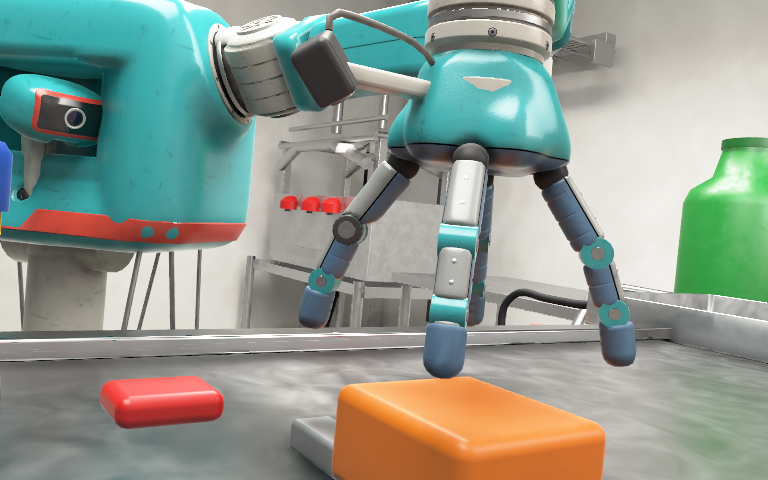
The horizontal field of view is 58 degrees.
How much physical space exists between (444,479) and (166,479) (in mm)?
183

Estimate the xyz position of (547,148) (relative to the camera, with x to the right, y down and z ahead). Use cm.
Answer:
(7.1, -4.0, 30.2)

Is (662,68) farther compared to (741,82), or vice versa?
(662,68)

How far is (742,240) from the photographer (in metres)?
1.792

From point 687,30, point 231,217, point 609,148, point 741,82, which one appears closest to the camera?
point 231,217

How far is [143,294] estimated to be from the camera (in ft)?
14.814

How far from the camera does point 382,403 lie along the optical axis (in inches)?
12.41

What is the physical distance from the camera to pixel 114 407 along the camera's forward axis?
30.3 centimetres

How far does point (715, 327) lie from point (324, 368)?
65.8 cm

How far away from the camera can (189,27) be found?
77.1cm

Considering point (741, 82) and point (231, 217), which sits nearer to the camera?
point (231, 217)

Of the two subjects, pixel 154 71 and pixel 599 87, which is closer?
pixel 154 71

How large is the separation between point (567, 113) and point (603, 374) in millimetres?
3550

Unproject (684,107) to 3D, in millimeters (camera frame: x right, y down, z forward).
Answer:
(1513, -667, 3486)

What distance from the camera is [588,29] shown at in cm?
402.5

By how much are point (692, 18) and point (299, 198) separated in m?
2.433

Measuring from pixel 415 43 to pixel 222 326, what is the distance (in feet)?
15.486

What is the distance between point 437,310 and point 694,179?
138.41 inches

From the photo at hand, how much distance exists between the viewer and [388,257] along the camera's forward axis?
376.1cm

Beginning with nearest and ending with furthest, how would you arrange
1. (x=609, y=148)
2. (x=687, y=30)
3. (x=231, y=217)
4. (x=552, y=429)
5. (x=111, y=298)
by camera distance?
(x=552, y=429) → (x=231, y=217) → (x=687, y=30) → (x=609, y=148) → (x=111, y=298)

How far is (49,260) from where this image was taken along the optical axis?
873 mm

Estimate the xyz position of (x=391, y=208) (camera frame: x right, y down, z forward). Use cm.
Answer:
(4.1, -17.1, 374.8)

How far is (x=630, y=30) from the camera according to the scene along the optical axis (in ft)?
12.412
